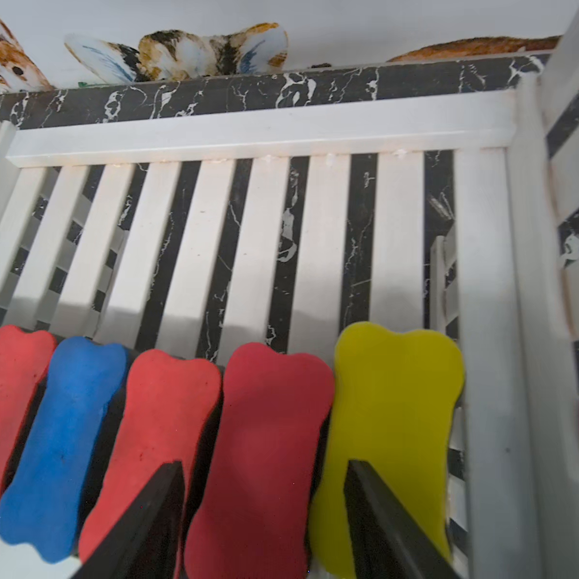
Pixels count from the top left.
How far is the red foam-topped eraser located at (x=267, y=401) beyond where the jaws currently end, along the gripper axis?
Roughly 18 mm ahead of the tips.

